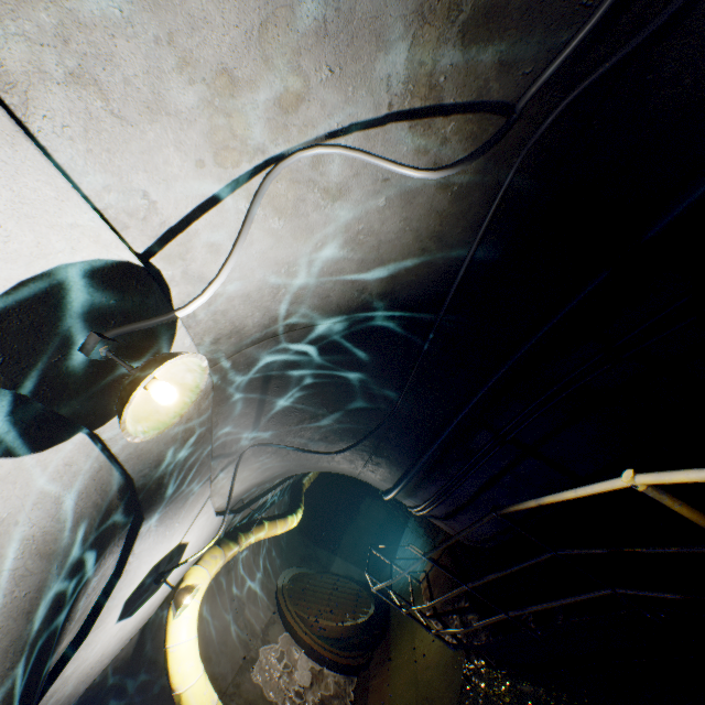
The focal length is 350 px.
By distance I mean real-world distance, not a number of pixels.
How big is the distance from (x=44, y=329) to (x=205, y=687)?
5.73 meters

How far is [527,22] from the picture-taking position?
1.44 metres

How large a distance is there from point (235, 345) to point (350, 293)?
3.63 ft

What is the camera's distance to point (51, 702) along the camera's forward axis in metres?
3.68

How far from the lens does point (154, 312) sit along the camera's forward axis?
2.01m

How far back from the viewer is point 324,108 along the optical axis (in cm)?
170

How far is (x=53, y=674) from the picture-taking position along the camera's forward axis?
11.5 feet

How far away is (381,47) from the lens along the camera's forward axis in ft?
4.95

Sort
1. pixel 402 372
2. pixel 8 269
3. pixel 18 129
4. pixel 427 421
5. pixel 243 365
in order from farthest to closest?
pixel 427 421 > pixel 402 372 > pixel 243 365 > pixel 8 269 > pixel 18 129

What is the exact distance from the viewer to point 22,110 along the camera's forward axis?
1.16 m

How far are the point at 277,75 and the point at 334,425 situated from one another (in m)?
4.05

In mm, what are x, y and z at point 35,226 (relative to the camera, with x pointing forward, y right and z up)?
(1277, -1148, 457)

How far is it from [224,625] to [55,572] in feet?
20.9

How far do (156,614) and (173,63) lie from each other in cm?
711

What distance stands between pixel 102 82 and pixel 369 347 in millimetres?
2932

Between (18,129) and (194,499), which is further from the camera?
(194,499)

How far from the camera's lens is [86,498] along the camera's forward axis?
2404 millimetres

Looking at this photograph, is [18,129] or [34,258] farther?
[34,258]

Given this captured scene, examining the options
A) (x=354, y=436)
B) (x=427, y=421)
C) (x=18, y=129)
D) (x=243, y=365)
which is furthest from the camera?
(x=354, y=436)

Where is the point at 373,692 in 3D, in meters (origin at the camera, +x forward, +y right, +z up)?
(7.93, 0.48, -7.64)

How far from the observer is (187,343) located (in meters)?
2.44

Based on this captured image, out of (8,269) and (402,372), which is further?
(402,372)

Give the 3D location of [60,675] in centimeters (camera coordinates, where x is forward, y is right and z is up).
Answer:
(353, -292, -323)
